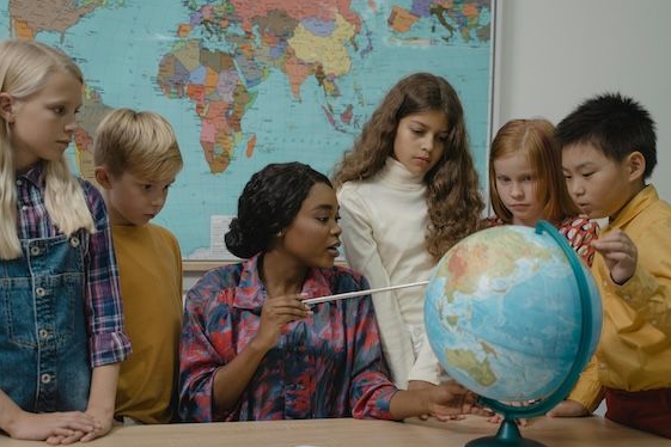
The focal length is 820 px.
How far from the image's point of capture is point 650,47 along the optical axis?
335 centimetres

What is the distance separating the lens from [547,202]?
2095mm

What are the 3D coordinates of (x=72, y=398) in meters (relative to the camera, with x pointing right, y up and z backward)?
(-0.53, -0.35, -1.63)

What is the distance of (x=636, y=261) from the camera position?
144 centimetres

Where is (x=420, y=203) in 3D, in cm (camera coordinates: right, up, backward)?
(23, 5, -219)

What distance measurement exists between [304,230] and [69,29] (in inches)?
53.3

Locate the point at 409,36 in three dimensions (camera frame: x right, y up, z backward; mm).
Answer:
(279, 704, -3081)

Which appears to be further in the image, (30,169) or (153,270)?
(153,270)

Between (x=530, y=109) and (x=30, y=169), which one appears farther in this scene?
(x=530, y=109)

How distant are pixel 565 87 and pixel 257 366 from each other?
2.04m

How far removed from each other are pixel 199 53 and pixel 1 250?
152 cm

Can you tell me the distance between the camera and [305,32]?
9.71ft

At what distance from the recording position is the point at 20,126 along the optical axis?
1582mm

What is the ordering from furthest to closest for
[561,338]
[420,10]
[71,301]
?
1. [420,10]
2. [71,301]
3. [561,338]

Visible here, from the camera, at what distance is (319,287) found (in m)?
1.88

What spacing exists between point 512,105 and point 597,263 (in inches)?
59.7

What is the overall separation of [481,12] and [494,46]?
0.45ft

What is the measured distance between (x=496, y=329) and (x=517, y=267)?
11 centimetres

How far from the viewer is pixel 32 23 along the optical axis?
8.82 ft

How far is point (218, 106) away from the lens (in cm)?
289

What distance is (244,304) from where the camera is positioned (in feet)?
6.00

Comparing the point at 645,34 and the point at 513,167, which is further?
the point at 645,34

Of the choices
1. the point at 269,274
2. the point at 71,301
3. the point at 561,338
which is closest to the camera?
the point at 561,338
